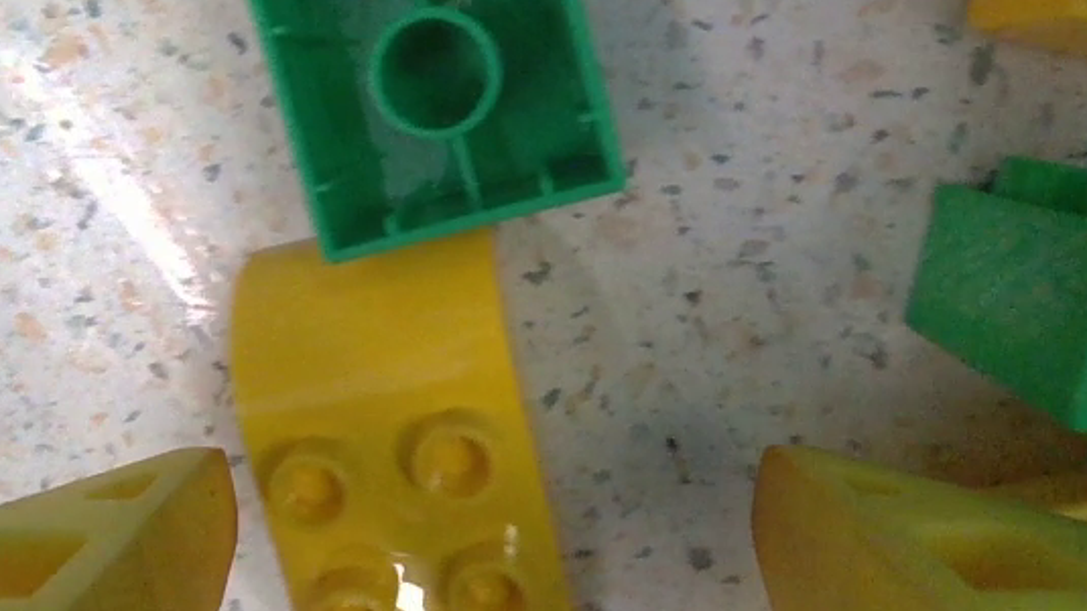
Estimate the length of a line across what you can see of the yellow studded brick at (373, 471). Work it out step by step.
Actual size ≈ 3.1 cm
Edges: (261, 497), (532, 435)
Size in pixels = √((532 − 261)² + (497 − 435)²) = 278 px
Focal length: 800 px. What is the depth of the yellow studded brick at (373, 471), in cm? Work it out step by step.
Depth = focal length × actual size ÷ size in pixels = 800 × 3.1 ÷ 278 = 8.9 cm
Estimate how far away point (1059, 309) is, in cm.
7.5
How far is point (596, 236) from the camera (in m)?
0.103
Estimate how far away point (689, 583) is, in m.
0.109
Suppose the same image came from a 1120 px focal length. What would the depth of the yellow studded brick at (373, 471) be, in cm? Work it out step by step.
Depth = focal length × actual size ÷ size in pixels = 1120 × 3.1 ÷ 278 = 12.5 cm
